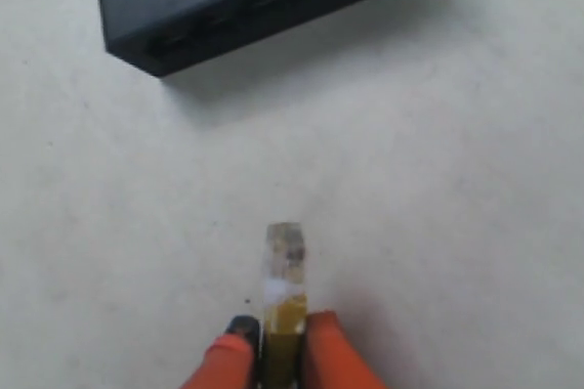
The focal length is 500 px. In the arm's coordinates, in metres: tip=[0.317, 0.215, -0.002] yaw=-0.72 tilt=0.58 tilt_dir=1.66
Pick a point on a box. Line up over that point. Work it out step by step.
Box: at (206, 24)
Where the gripper would land: (283, 351)
Gap right in the image ~ -0.024 m
Gap up in the image ~ 0.084 m
Image right, in the arm's axes = (cos(yaw), sin(yaw)) = (cos(-0.72), sin(-0.72)) = (0.752, -0.659)
Image up, in the arm's axes = (-sin(yaw), cos(yaw)) = (0.659, 0.752)
Move = gap right * image right + gap up * image up = -0.024 * (0.752, -0.659) + 0.084 * (0.659, 0.752) = (0.037, 0.079) m
Target = tip + move = (0.317, 0.215) + (0.037, 0.079) = (0.354, 0.294) m
Distance to move = sqrt(0.037**2 + 0.079**2) = 0.087 m
Lined up before moving (within 0.02 m)? 0.087 >= 0.02, so no
